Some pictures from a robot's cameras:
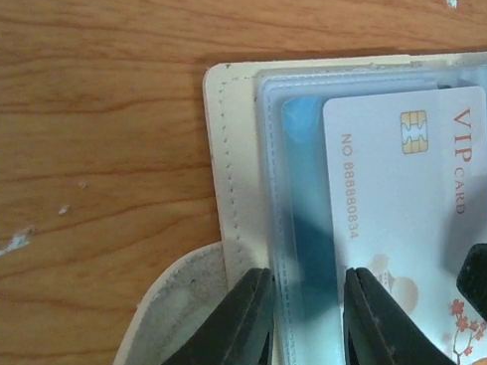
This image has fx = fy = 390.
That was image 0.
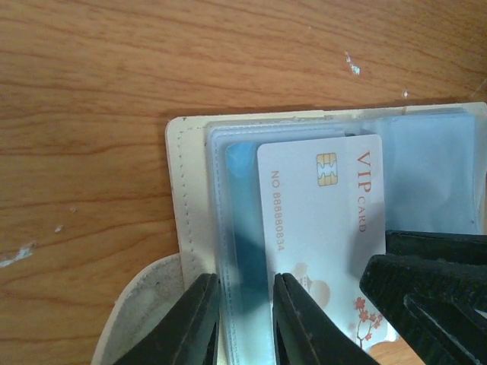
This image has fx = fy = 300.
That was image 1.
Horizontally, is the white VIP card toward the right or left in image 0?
right
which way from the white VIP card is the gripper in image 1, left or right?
left
